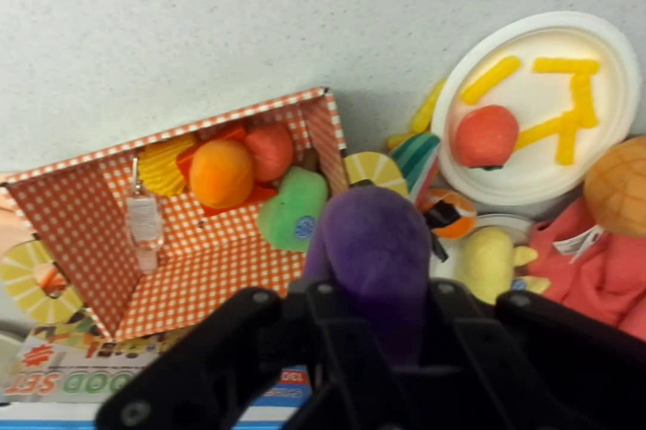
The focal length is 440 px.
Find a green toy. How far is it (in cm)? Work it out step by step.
Position in the image: (293, 209)
Opposite edges: (276, 248), (307, 169)
Size in pixels = √((307 − 276)² + (248 − 169)²) = 85 px
True size ≈ 7.8 cm
Depth = focal length × true size ÷ size in pixels = 440 × 7.8 ÷ 85 = 40.4 cm
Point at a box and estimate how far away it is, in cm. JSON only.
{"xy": [64, 230], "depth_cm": 38.7}
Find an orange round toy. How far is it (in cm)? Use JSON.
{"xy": [222, 172], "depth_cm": 34.0}
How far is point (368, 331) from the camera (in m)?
0.100
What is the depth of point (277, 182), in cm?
40.8
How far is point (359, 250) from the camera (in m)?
0.135
